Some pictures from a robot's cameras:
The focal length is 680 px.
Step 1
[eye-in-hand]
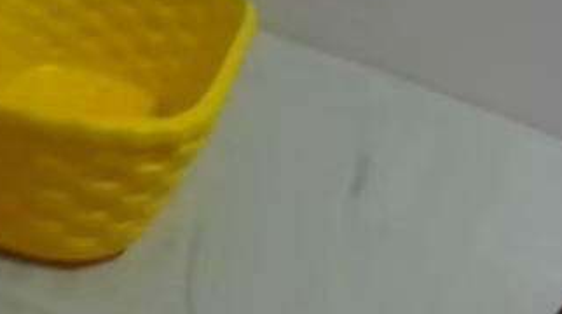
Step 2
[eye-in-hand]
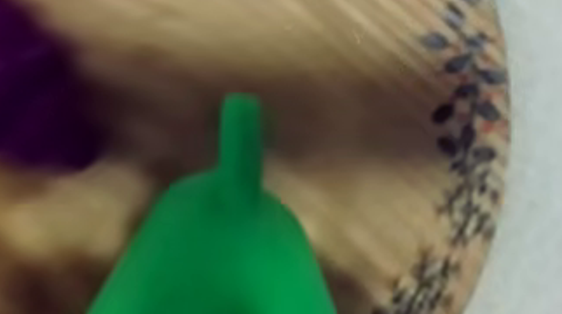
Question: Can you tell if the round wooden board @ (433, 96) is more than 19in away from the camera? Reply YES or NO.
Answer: NO.

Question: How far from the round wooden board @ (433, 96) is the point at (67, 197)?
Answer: Approximately 5.2in.

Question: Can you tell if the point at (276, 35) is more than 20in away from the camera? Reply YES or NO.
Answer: NO.

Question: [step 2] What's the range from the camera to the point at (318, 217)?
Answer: I'd say 9.2in.

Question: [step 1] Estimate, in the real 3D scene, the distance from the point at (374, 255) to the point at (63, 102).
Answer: Around 10.1in.

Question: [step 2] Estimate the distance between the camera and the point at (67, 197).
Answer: Approximately 9.2in.

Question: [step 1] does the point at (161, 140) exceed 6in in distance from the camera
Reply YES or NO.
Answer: YES.

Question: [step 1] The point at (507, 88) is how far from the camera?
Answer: The camera is 27.5in from the point at (507, 88).

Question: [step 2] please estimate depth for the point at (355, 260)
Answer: It's 9.2in away.

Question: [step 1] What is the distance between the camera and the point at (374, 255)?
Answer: Maybe 18.8in.

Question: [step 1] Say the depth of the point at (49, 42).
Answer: Approximately 19.8in.

